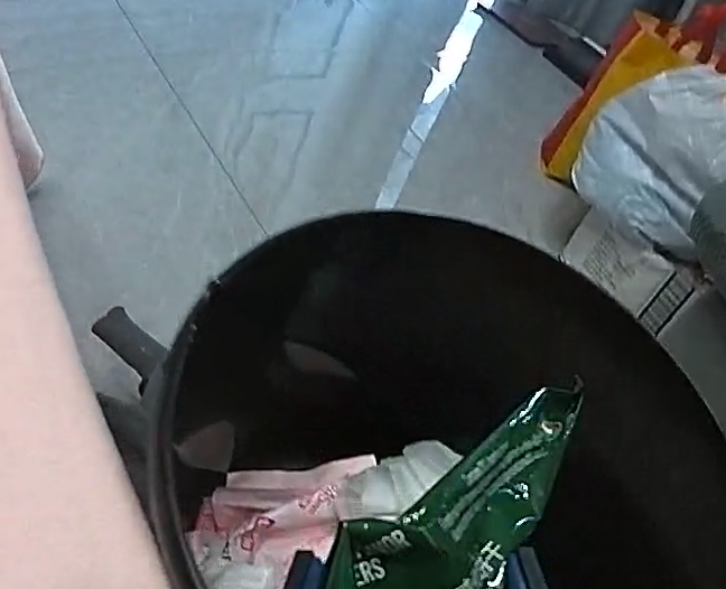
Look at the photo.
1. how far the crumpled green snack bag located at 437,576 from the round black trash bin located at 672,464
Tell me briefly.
About 19.6 centimetres apart.
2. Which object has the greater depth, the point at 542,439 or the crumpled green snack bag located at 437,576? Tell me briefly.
I think the point at 542,439.
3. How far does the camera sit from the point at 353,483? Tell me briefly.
Maybe 29.5 centimetres.
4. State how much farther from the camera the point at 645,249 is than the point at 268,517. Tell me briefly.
Estimated 62.4 centimetres.
